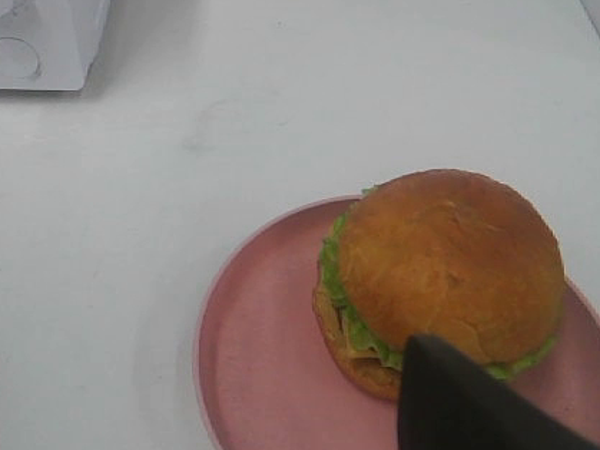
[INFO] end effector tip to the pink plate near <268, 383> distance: 26.3 cm
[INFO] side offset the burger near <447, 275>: 11.0 cm right
